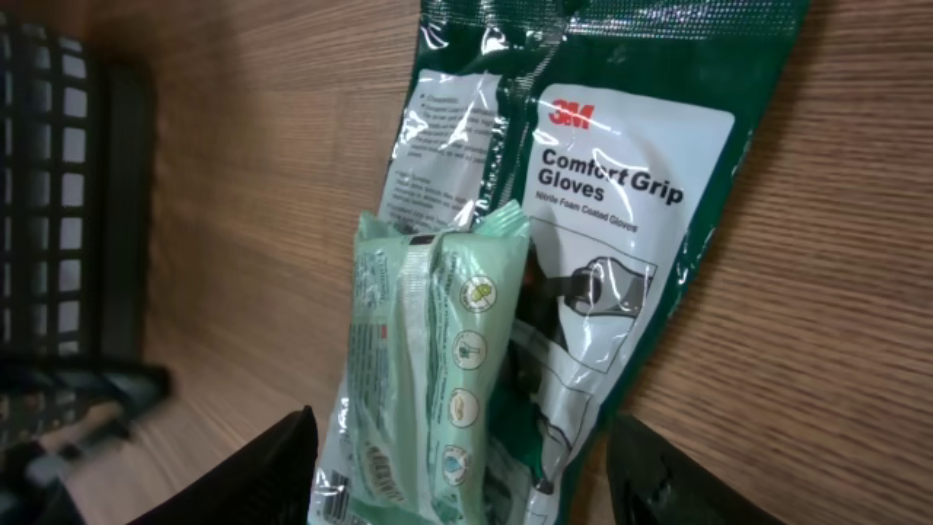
What would the coordinates of the small barcode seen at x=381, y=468 be in the camera's reference frame (x forward, y right, z up), in inches?
Answer:
(7.1, -1.2, -3.1)
Work out the vector from the gripper's fingertips to the packet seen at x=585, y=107, giving x, y, z in inches along the camera axes x forward, y right, z up.
Answer:
(2.4, 1.6, 3.4)
